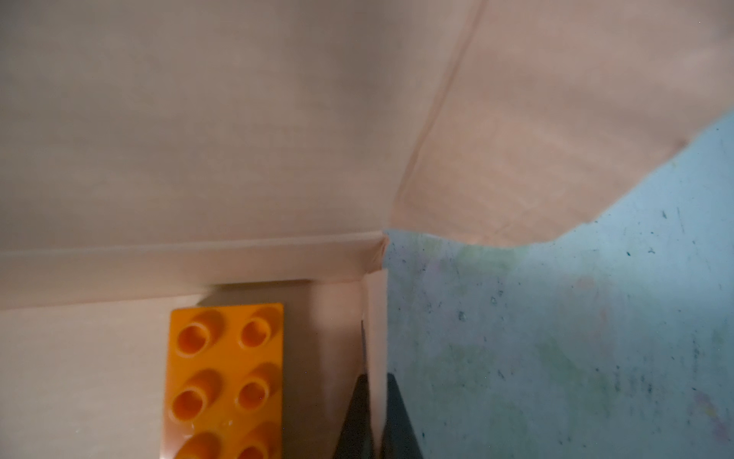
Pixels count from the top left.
To get the tool pointing straight at the box near (223, 139), which way do I go and by how much?
Answer:
0.025 metres left, 0.082 metres up
How far the fingers are from the orange toy brick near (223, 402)?
Answer:
roughly 0.048 metres
